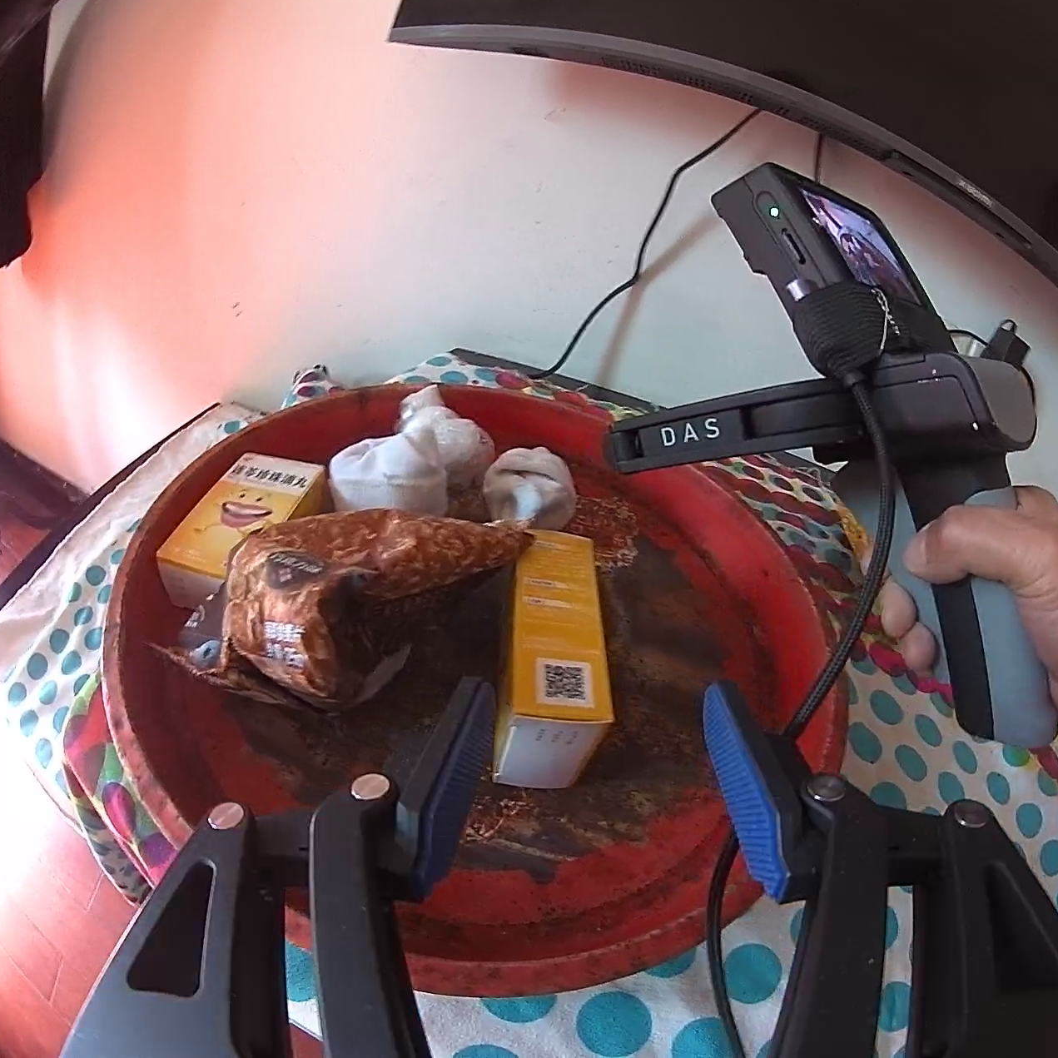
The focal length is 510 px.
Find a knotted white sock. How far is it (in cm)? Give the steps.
Location: (530, 484)
Edge pixels: (483, 481), (575, 492)
Size in pixels = sqrt((575 - 483)^2 + (492 - 481)^2) = 93 px
Real size ≈ 5.0 cm
Depth = focal length * real size / size in pixels = 510 * 5.0 / 93 = 27.4 cm
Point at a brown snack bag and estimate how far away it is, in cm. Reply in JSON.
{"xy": [339, 593], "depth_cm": 12.6}
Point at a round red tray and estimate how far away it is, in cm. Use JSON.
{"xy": [782, 576], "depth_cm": 26.7}
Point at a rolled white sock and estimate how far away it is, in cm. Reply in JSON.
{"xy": [389, 476], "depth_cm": 22.3}
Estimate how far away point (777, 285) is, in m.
0.142
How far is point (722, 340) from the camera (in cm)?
45.4
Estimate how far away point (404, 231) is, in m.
0.424
